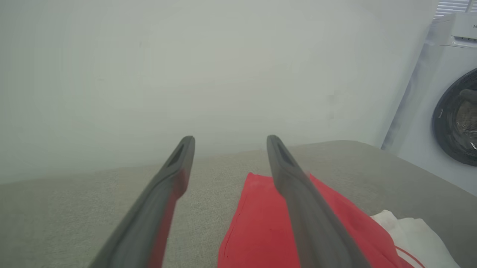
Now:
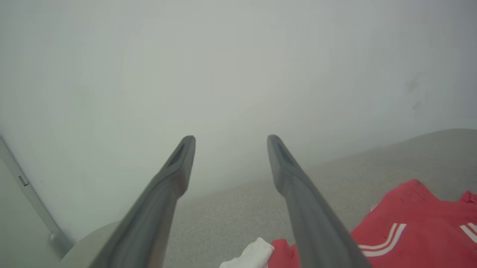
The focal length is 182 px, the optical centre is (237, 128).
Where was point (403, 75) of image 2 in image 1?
[327, 87]
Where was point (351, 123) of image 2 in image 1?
[277, 120]
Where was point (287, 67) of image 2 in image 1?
[228, 48]
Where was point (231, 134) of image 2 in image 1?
[153, 106]
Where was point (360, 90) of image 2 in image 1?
[290, 91]
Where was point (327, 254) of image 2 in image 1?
on the gripper
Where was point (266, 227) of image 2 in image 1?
hidden
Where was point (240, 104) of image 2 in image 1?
[169, 75]
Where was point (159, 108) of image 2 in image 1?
[61, 53]
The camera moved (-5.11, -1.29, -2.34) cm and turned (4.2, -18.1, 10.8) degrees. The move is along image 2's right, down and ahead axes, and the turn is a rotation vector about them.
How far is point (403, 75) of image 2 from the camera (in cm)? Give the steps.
In image 1: (327, 87)
Lens distortion: too large to triangulate
Estimated depth ≈ 62.8 cm
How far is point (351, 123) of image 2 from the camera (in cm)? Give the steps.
In image 1: (277, 120)
Lens distortion: small
With the camera's turn undone = (277, 120) rotated by (-4.2, 18.1, -10.8) degrees = (342, 119)
Shift in x = 342 - 351 = -9 px, too small to triangulate
Estimated depth ≈ 64.6 cm
